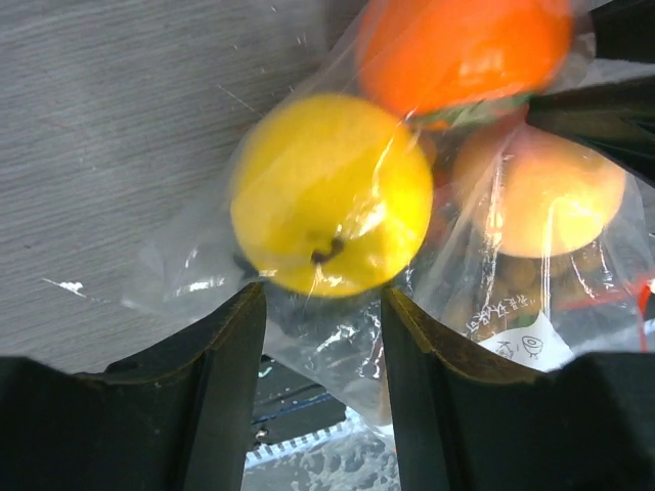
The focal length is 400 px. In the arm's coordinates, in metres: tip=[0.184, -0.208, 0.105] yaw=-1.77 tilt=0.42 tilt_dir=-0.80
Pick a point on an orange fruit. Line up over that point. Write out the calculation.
Orange fruit: at (428, 55)
Where the gripper would land: (315, 277)
Offset right in the picture ≈ 0.047 m
Offset up in the picture ≈ 0.077 m
Picture right, in the arm's axes = (cos(yaw), sin(yaw)) = (cos(-1.77), sin(-1.77)) = (-0.198, -0.980)
Picture up, in the arm's axes = (-sin(yaw), cos(yaw)) = (0.980, -0.198)
Move = offset right · picture right + offset up · picture up = 0.047 · (-0.198, -0.980) + 0.077 · (0.980, -0.198) = (0.066, -0.061) m
New position = tip + move = (0.184, -0.208) + (0.066, -0.061) = (0.250, -0.269) m
Length of the move = √(0.066² + (-0.061)²) = 0.090 m
Lined up before the move (within 0.02 m)? 0.090 ≥ 0.02, so no
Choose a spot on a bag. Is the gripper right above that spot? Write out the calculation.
Bag: at (331, 210)
Where the gripper would land: (315, 277)
Offset right in the picture ≈ 0.006 m
Offset up in the picture ≈ 0.028 m
Picture right, in the arm's axes = (cos(yaw), sin(yaw)) = (cos(-1.77), sin(-1.77)) = (-0.198, -0.980)
Picture up, in the arm's axes = (-sin(yaw), cos(yaw)) = (0.980, -0.198)
Move = offset right · picture right + offset up · picture up = 0.006 · (-0.198, -0.980) + 0.028 · (0.980, -0.198) = (0.026, -0.011) m
New position = tip + move = (0.184, -0.208) + (0.026, -0.011) = (0.210, -0.219) m
Length of the move = √(0.026² + (-0.011)²) = 0.028 m
Lined up (within 0.02 m)? 0.028 ≥ 0.02, so no
